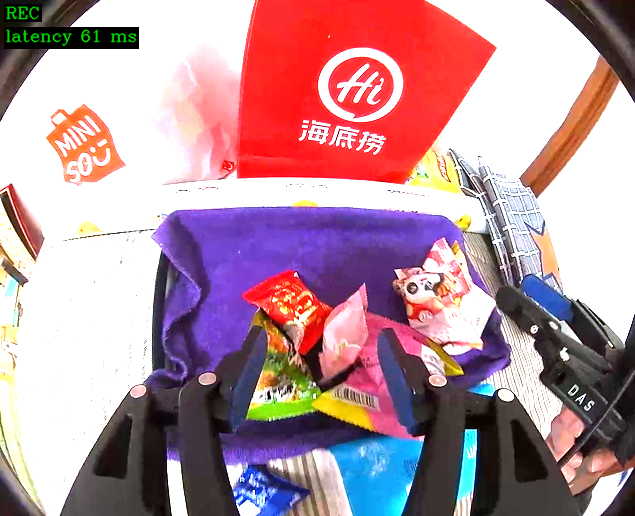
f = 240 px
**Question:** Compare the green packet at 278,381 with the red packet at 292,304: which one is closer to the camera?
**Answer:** green packet

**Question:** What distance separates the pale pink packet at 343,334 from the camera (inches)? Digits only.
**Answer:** 6.2

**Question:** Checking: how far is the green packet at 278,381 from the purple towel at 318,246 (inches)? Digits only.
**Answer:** 5.8

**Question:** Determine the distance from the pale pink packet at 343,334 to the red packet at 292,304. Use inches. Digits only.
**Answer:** 1.9

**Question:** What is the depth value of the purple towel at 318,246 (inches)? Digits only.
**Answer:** 10.0

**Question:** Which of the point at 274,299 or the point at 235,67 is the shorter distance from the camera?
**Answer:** point at 274,299

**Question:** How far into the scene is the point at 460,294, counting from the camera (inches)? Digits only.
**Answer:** 8.2

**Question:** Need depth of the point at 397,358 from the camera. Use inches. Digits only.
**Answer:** 3.5

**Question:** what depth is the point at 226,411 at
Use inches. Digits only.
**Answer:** 2.5

